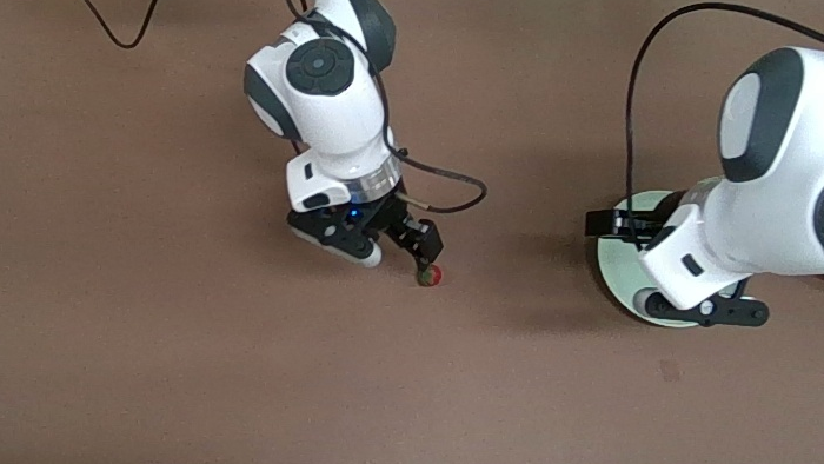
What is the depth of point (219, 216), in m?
1.11
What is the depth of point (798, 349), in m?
1.05
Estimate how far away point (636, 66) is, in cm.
118.9
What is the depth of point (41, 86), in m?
1.18
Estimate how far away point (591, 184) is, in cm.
112.5
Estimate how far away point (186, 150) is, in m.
1.15
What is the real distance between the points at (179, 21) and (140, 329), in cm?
49.1
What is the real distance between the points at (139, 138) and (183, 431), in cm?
43.4
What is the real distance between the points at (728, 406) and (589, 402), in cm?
18.5
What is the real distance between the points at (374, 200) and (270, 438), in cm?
37.0
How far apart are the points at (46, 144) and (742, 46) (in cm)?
108.4
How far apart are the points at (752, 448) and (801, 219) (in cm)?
60.7
